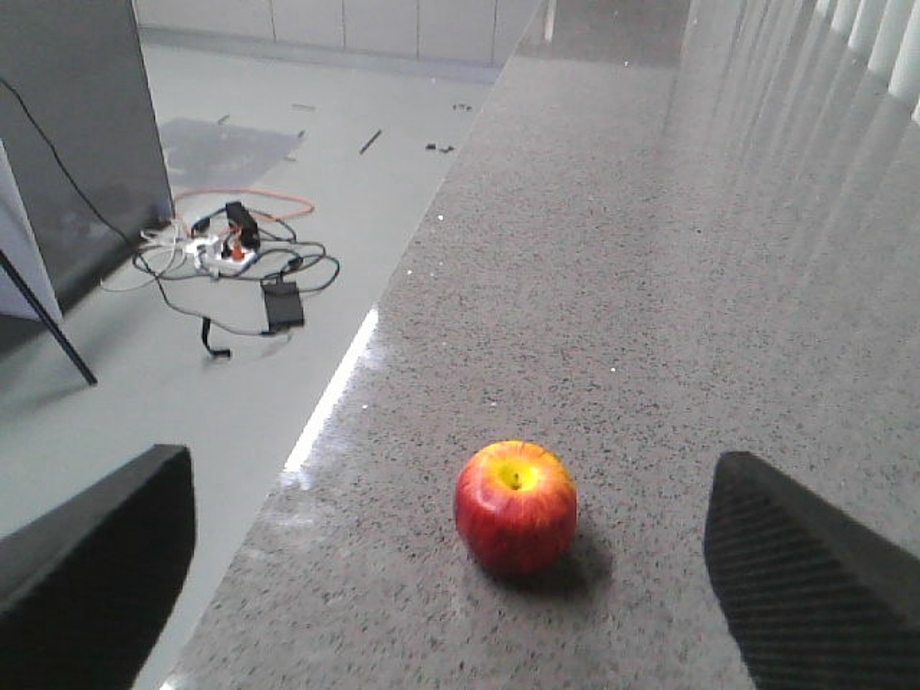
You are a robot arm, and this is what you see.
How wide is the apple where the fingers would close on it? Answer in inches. 2.7
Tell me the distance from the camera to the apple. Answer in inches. 15.3
